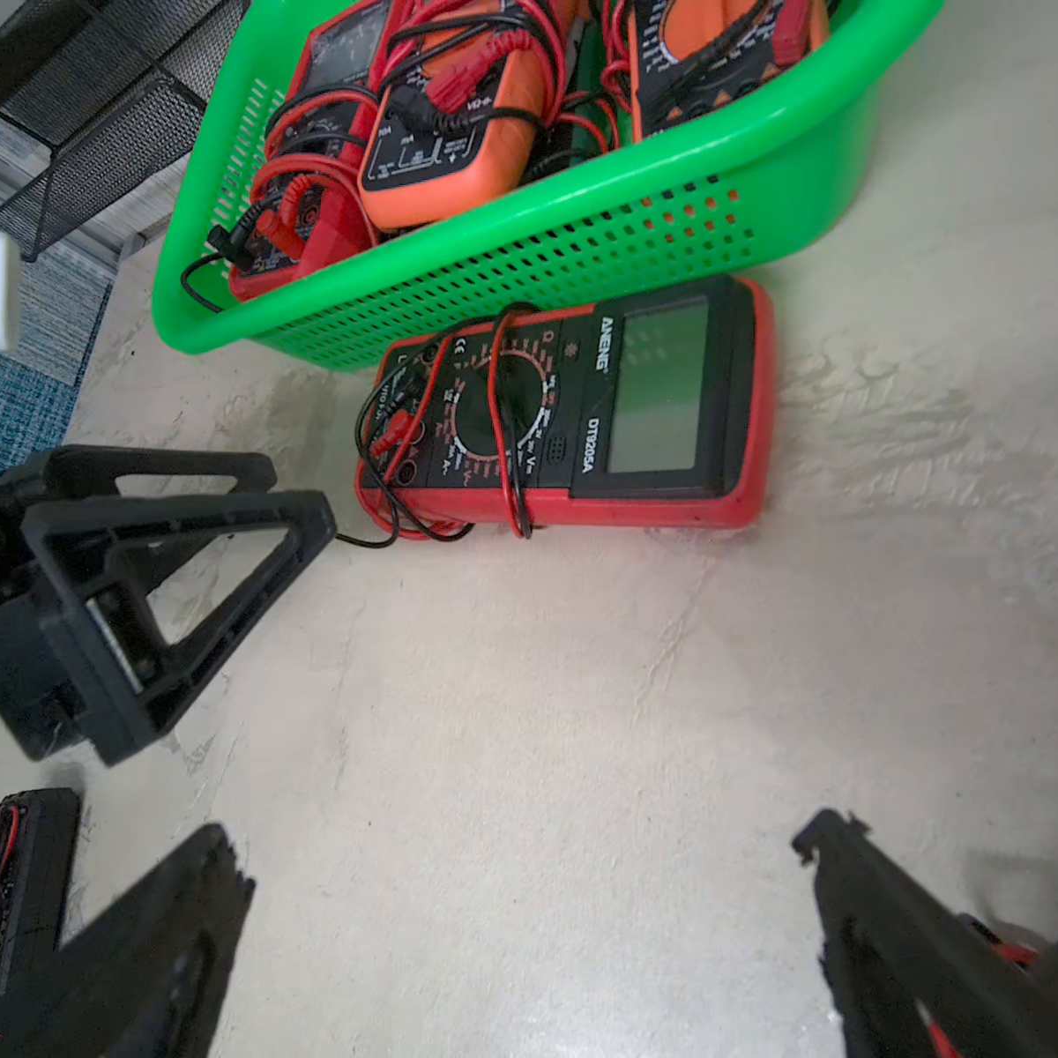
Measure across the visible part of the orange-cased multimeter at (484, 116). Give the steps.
True span ≈ 7.1 cm
Edges: (383, 93), (541, 129)
Apparent span = √((541 − 383)² + (129 − 93)²) = 162 px
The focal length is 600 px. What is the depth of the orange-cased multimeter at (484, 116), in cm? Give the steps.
Distance = focal length × true span ÷ apparent span = 600 × 7.1 ÷ 162 = 26.3 cm
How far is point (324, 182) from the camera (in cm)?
28.2
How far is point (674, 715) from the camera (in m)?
0.218
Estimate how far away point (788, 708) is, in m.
0.199
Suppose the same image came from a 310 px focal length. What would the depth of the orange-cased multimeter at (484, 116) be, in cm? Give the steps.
Distance = focal length × true span ÷ apparent span = 310 × 7.1 ÷ 162 = 13.6 cm
